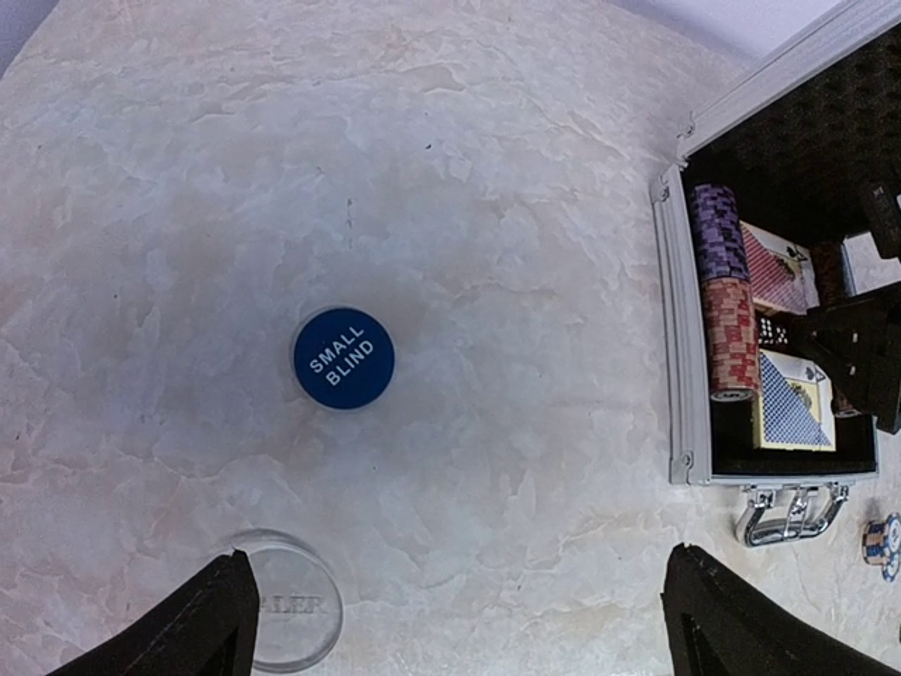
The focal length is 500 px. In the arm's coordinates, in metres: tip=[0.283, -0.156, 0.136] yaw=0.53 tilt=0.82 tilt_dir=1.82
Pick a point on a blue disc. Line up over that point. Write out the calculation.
Blue disc: pixel (342, 348)
Where the gripper would land: (376, 539)
Gap right in the image ≈ -0.017 m
Gap up in the image ≈ 0.089 m
Image right, in the arm's axes = (cos(yaw), sin(yaw)) = (cos(0.53), sin(0.53)) = (0.863, 0.506)
Image up, in the arm's axes = (-sin(yaw), cos(yaw)) = (-0.506, 0.863)
Move = gap right × image right + gap up × image up = -0.017 × (0.863, 0.506) + 0.089 × (-0.506, 0.863) = (-0.060, 0.068) m
New position = tip + move = (0.283, -0.156) + (-0.060, 0.068) = (0.223, -0.088) m
Distance to move = √((-0.060)² + 0.068²) = 0.091 m
Lined up already (within 0.02 m)? 0.091 ≥ 0.02, so no
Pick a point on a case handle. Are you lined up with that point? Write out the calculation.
Case handle: pixel (790, 528)
Where the gripper would land: (376, 539)
Gap right in the image ≈ 0.260 m
Gap up in the image ≈ -0.023 m, after correcting for the viewing angle (in raw pixels, the point is above the landing spot)
Image right, in the arm's axes = (cos(yaw), sin(yaw)) = (cos(0.53), sin(0.53)) = (0.863, 0.506)
Image up, in the arm's axes = (-sin(yaw), cos(yaw)) = (-0.506, 0.863)
Move = gap right × image right + gap up × image up = 0.260 × (0.863, 0.506) + (-0.023) × (-0.506, 0.863) = (0.236, 0.112) m
New position = tip + move = (0.283, -0.156) + (0.236, 0.112) = (0.519, -0.044) m
Distance to move = √(0.236² + 0.112²) = 0.261 m
Lined up (within 0.02 m)? 0.261 ≥ 0.02, so no
